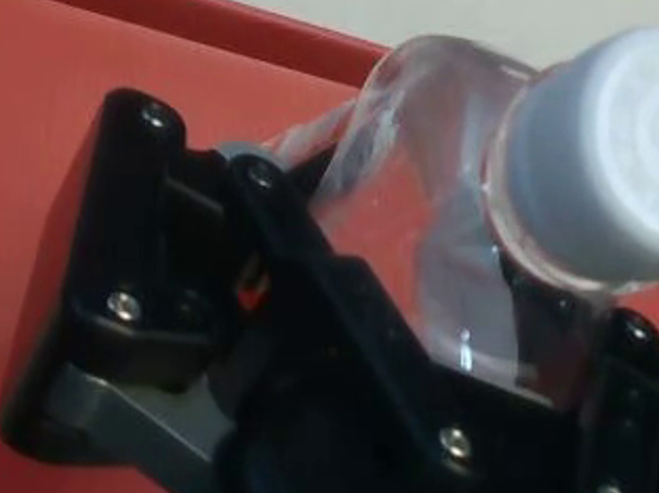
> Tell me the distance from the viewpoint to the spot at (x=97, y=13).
Looks like 38.8 centimeters.
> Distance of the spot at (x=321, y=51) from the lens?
That's 40.8 centimeters.
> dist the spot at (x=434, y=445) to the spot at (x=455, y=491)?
Around 0.5 centimeters.
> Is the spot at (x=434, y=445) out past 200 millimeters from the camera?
no
